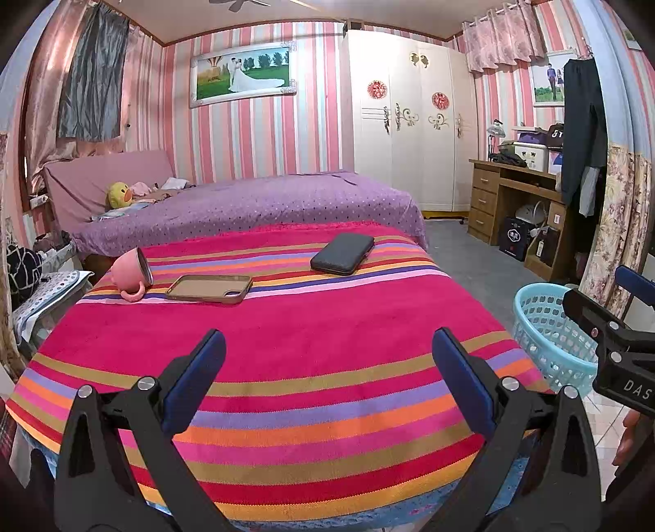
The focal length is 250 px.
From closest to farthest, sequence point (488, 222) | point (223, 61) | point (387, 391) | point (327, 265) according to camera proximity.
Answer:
point (387, 391)
point (327, 265)
point (488, 222)
point (223, 61)

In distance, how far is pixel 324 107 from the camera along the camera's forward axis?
2659 millimetres

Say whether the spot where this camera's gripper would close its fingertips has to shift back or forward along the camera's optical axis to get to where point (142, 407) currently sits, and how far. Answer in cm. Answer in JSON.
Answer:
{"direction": "back", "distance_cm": 7.9}

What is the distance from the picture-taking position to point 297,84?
2493 mm

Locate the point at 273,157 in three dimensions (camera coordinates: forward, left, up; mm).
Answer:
(2824, 649, 1240)

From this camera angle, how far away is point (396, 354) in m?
0.250

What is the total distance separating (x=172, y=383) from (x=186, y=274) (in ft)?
1.390

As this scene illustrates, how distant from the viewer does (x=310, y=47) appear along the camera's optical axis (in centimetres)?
228.8

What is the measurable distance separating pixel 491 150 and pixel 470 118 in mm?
577

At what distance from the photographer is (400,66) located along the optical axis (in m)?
2.023

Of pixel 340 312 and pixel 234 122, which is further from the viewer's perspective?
pixel 234 122

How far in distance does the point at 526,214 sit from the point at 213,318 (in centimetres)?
230.1

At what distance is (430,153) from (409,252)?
2451mm

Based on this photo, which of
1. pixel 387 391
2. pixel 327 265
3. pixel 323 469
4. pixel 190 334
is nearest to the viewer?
pixel 323 469

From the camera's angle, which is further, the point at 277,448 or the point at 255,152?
the point at 255,152

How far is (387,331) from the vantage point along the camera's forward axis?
0.284 meters

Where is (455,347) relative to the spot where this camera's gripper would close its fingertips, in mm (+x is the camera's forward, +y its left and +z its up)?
(-42, -52, 0)

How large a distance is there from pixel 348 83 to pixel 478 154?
5.690 feet

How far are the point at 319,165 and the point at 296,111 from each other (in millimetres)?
746

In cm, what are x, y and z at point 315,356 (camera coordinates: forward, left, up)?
(25.4, 1.2, -10.1)

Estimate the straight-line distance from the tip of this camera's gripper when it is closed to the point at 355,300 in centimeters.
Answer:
22.4

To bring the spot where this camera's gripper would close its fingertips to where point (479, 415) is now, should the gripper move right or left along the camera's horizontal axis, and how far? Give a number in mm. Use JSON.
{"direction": "right", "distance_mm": 51}

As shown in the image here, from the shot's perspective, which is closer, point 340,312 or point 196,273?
point 340,312

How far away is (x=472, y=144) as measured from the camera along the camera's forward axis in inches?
95.20

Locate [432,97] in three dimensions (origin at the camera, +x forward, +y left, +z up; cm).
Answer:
(218.0, -115.3, 179.1)

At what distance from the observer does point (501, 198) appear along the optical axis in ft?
5.738

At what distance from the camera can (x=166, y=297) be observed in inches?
14.17
